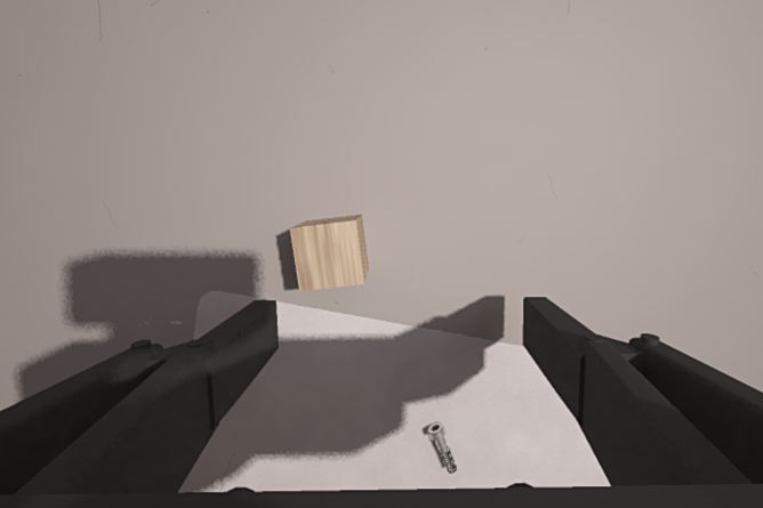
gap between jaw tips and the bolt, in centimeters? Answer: The gap between the jaw tips and the bolt is about 6.8cm.
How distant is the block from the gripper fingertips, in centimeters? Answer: The gap between the jaw tips and the block is about 3.9cm.
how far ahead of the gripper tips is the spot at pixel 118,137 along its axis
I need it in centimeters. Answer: In the gripper's forward direction, the gap from the tips to the spot at pixel 118,137 measures 1.7cm.
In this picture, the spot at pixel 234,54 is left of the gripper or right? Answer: For alignment with the spot at pixel 234,54, the direction of travel is left.
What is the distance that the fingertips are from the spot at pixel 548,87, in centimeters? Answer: Distance from the claw tips to the spot at pixel 548,87 is estimated at 11.6cm.
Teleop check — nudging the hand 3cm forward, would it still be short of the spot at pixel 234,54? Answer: no
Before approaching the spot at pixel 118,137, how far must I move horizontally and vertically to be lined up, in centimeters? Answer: To point right at the spot at pixel 118,137, I need to shift 11.8cm left and 7.4cm up.
